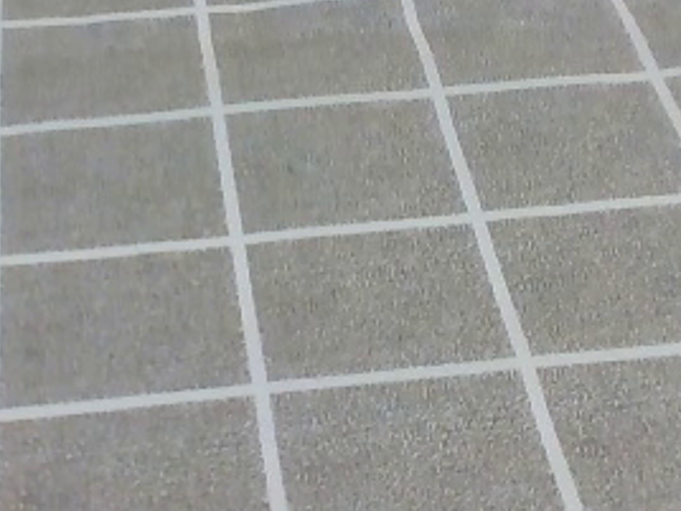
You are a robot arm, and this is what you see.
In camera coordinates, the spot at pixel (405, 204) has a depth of 31.2 centimeters.
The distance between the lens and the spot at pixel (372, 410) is 27.4 centimeters.
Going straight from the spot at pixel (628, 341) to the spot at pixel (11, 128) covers 13.6 centimeters.
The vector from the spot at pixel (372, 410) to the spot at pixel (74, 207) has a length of 7.8 centimeters.
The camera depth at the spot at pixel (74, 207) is 30.9 centimeters.
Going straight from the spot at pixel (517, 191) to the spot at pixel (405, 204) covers 2.3 centimeters.
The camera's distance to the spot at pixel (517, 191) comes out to 31.5 centimeters.
